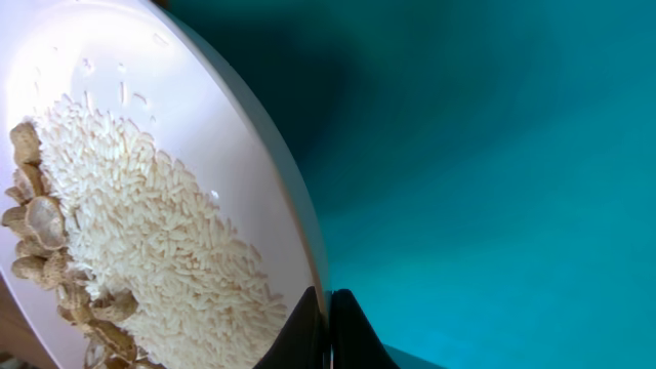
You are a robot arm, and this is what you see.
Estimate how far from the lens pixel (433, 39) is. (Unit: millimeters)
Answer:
133 mm
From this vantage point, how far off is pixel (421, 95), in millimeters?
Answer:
144 mm
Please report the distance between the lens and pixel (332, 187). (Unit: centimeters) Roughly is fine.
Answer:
18 cm
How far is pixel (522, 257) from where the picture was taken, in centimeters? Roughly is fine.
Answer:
16 cm
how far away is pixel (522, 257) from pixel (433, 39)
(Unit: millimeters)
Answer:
112 mm
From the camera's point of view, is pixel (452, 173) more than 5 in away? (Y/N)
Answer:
Y
